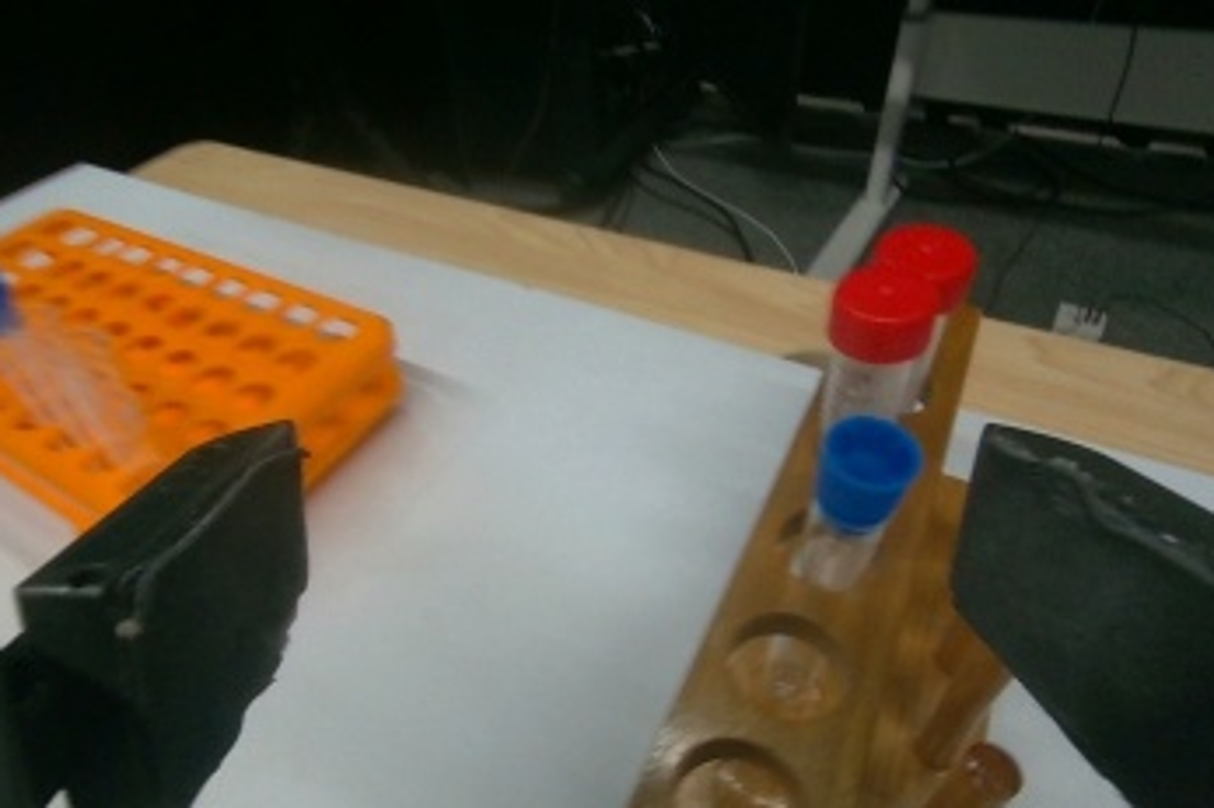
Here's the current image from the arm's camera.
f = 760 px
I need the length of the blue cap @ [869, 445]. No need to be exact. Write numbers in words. Twenty-one millimetres
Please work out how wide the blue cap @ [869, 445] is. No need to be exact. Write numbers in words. Fifteen millimetres
